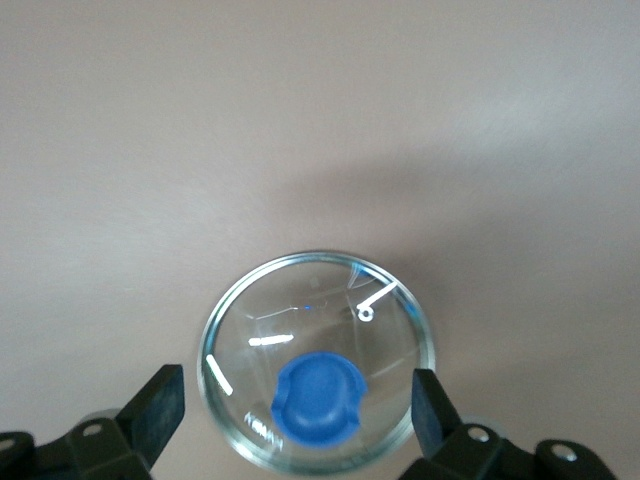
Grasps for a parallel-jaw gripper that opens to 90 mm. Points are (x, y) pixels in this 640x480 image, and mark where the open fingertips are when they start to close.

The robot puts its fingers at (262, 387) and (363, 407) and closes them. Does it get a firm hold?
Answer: Yes

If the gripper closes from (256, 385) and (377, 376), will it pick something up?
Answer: Yes

